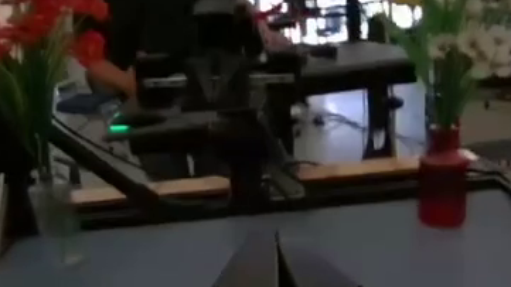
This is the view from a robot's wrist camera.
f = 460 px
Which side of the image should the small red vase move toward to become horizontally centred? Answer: left
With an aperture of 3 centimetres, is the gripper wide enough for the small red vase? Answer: no
